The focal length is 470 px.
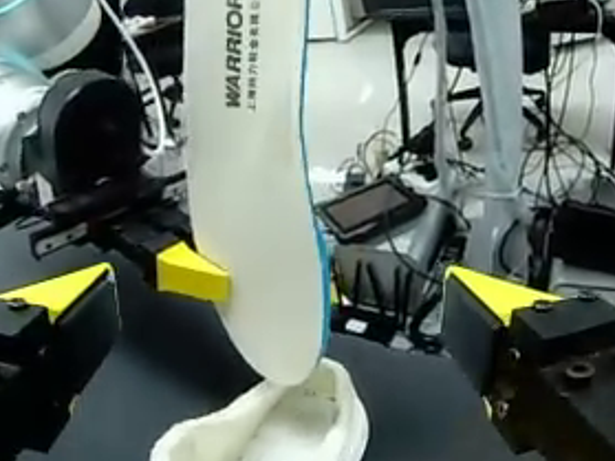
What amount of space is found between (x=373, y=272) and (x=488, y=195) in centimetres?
34.5

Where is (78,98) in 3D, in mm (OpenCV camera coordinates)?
(-136, -73, 245)

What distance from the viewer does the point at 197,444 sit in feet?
0.76

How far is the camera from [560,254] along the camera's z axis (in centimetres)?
97.6

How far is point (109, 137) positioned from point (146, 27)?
2.31 meters

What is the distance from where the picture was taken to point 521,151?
1005mm

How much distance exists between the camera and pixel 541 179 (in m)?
1.05

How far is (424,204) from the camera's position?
48.16 inches

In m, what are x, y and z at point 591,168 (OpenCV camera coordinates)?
(0.796, -0.124, 1.129)

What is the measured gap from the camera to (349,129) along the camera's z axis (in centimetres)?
246.0

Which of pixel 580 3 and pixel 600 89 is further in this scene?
pixel 600 89

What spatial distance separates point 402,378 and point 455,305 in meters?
0.26

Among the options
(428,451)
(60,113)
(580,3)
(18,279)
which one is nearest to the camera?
(60,113)

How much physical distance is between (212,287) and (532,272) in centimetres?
110.1

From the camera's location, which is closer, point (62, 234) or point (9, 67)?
point (62, 234)

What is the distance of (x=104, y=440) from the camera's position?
32.8 cm

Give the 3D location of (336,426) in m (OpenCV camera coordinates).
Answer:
(0.018, 0.121, 0.267)

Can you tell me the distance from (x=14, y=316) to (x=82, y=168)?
0.22 metres

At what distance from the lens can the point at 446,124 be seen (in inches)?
43.63

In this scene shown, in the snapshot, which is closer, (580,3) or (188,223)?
(188,223)

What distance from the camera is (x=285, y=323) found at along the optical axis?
23.2 centimetres

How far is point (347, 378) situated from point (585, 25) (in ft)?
4.00

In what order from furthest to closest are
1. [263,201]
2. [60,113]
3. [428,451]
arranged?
[428,451], [60,113], [263,201]
